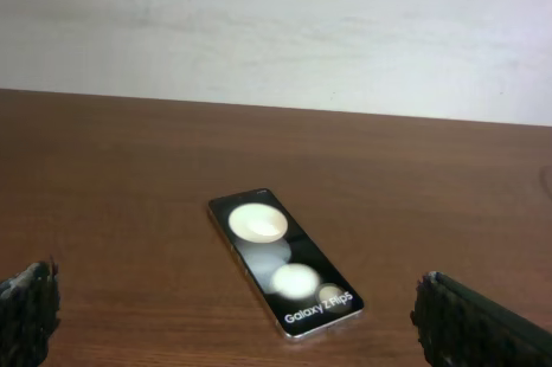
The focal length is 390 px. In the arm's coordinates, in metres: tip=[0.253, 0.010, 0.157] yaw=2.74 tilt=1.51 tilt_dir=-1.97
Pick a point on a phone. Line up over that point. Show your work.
Phone: pixel (287, 264)
Spot straight below the gripper: below the picture
Gap right in the picture ≈ 0.044 m
Gap up in the picture ≈ 0.174 m
Picture right, in the arm's axes = (cos(yaw), sin(yaw)) = (cos(2.74), sin(2.74)) = (-0.920, 0.391)
Picture up, in the arm's axes = (-sin(yaw), cos(yaw)) = (-0.391, -0.920)
Move = gap right * picture right + gap up * picture up = 0.044 * (-0.920, 0.391) + 0.174 * (-0.391, -0.920) = (-0.109, -0.143) m
Goal = tip + move = (0.253, 0.010) + (-0.109, -0.143) = (0.144, -0.133) m
Distance to move = sqrt((-0.109)^2 + (-0.143)^2) = 0.180 m
Already lined up (within 0.02 m)? 0.180 >= 0.02, so no
